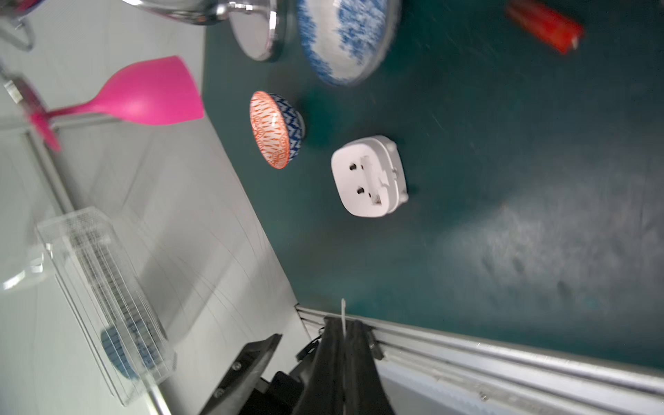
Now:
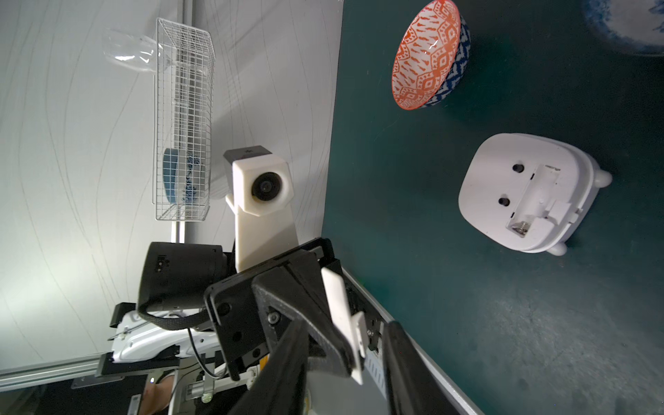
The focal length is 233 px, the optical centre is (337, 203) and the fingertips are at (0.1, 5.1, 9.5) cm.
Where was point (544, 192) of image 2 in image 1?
[371, 172]
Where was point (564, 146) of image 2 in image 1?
[360, 141]
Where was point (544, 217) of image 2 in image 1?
[381, 186]
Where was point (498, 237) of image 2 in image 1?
[373, 213]
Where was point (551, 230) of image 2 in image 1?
[387, 191]
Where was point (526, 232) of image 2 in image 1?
[380, 200]
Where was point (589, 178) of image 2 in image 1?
[384, 150]
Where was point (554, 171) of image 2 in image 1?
[367, 157]
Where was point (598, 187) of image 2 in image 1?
[394, 151]
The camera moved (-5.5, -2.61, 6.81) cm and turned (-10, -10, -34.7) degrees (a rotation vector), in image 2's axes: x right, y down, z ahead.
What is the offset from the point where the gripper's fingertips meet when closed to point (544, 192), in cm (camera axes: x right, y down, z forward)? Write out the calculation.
Same point in image 1: (371, 172)
Lens distortion: small
Without the rotation = (371, 172) rotated by (10, 10, 34.7) degrees = (439, 169)
Shift in x = 439 - 544 = -105 px
Pixels from centre = 439 - 337 = 102 px
Depth = (focal length · move right - pixels from centre · move ahead) / shift = (233 · (-5.5) - 102 · 6.81) / (-105) = (-1281.5 - 694.62) / (-105) = -1976.12 / (-105) = 18.8 cm
Right of the camera = (x - centre x) · depth / focal length = (544 - 337) · 18.8 / 233 = 16.7 cm
Down from the camera = (y - centre y) · depth / focal length = (192 - 203) · 18.8 / 233 = -0.9 cm
Offset = (right, down, depth) - fingertips = (16.7, -0.9, 18.8) - (0.1, 5.1, 9.5) = (16.6, -6.0, 9.3) cm
Between the fingers? no
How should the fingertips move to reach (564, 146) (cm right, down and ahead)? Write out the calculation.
Same point in image 1: (360, 141)
Lens distortion: small
Without the rotation = (360, 141) rotated by (10, 10, 34.7) degrees = (450, 133)
Shift in x = 450 - 564 = -114 px
Pixels from centre = 450 - 337 = 113 px
Depth = (focal length · move right - pixels from centre · move ahead) / shift = (233 · (-5.5) - 113 · 6.81) / (-114) = (-1281.5 - 769.53) / (-114) = -2051.03 / (-114) = 18.0 cm
Right of the camera ≈ 17.6 cm
Down from the camera ≈ -4.1 cm
Offset = (right, down, depth) - fingertips = (17.6, -4.1, 18.0) - (0.1, 5.1, 9.5) = (17.5, -9.2, 8.5) cm
Between the fingers? no
